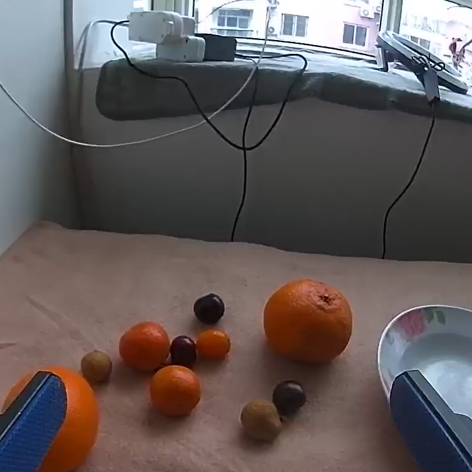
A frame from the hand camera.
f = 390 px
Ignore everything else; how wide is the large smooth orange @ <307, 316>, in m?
0.073
